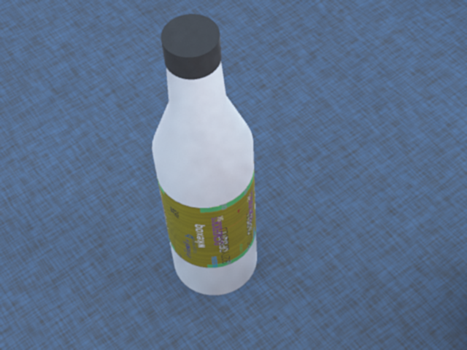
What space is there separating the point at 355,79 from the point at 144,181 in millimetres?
195

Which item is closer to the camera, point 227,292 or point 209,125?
point 209,125

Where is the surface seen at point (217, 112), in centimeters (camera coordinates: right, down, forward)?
(-0.9, -3.4, 47.8)

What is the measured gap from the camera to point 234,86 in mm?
726

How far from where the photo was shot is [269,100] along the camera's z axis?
0.716 meters

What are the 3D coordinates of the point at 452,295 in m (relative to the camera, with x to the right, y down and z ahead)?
(0.152, 0.084, 0.611)

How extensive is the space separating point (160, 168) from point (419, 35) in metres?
0.332

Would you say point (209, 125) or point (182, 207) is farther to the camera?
point (182, 207)

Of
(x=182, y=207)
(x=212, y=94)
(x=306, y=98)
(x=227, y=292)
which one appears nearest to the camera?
(x=212, y=94)

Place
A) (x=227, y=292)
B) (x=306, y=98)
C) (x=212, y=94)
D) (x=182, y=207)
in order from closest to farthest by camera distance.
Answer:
(x=212, y=94) → (x=182, y=207) → (x=227, y=292) → (x=306, y=98)

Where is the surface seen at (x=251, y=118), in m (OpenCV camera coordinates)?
(0.014, -0.045, 0.706)

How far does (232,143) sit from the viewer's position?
1.631ft

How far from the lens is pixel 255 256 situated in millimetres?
616

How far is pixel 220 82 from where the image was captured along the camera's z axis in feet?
1.528

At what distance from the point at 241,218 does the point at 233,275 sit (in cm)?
6.6

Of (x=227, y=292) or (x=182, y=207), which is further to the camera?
(x=227, y=292)

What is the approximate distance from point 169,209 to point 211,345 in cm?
11.0

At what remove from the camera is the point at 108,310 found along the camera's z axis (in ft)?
2.017

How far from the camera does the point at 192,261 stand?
583 mm

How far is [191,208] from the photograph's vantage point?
52.5 cm

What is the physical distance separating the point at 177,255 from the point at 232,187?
0.326ft

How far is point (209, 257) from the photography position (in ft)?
1.882

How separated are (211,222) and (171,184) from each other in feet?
0.132
